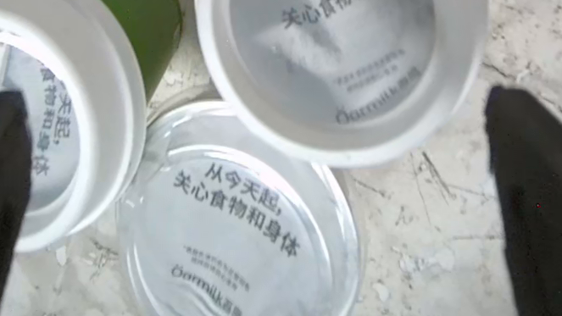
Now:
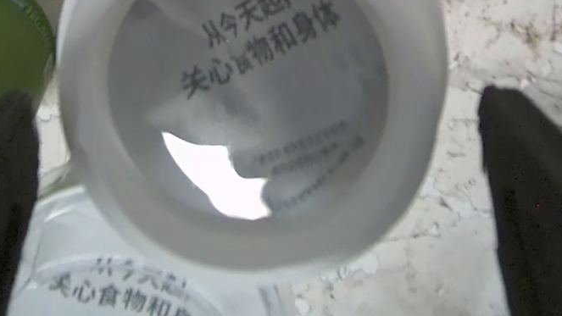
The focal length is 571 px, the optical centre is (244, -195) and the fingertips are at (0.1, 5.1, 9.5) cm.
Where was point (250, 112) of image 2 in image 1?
[332, 45]
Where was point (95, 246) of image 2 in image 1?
[214, 144]
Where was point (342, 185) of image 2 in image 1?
[398, 101]
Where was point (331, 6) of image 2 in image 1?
out of view
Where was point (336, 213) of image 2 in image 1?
[389, 122]
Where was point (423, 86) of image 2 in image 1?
[463, 26]
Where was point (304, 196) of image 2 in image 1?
[370, 108]
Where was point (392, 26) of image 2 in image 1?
out of view
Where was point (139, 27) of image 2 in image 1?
out of view
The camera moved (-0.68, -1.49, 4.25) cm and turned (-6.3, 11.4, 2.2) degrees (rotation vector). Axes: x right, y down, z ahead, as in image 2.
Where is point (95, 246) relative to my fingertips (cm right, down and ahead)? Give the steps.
In image 1: (214, 144)
Lens distortion: small
With the camera's turn undone = (214, 144) rotated by (6.3, -11.4, -2.2) degrees = (114, 75)
Parallax in y = 75 - 246 = -171 px
Pixels from centre = 75 - (-195) = 270 px
Depth = (focal length * move down - pixels from centre * move ahead) / parallax = (571 * (-1.49) - 270 * 4.25) / (-171) = (-850.79 - 1147.5) / (-171) = -1998.29 / (-171) = 11.7 cm
Right of the camera ~ -3.1 cm
Down from the camera ~ 8.5 cm
Offset = (right, down, depth) - fingertips = (-3.1, 8.5, 11.7) - (0.1, 5.1, 9.5) = (-3.2, 3.4, 2.2) cm
Between the fingers? no
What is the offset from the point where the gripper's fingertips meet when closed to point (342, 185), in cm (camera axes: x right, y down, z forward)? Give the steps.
In image 1: (398, 101)
Lens distortion: small
With the camera's turn undone = (398, 101) rotated by (6.3, -11.4, -2.2) degrees = (286, 14)
Parallax in y = 14 - 185 = -171 px
Pixels from centre = 14 - (-195) = 209 px
Depth = (focal length * move down - pixels from centre * move ahead) / parallax = (571 * (-1.49) - 209 * 4.25) / (-171) = (-850.79 - 888.25) / (-171) = -1739.04 / (-171) = 10.2 cm
Right of the camera ~ 1.7 cm
Down from the camera ~ 6.3 cm
Offset = (right, down, depth) - fingertips = (1.7, 6.3, 10.2) - (0.1, 5.1, 9.5) = (1.6, 1.2, 0.7) cm
Between the fingers? maybe
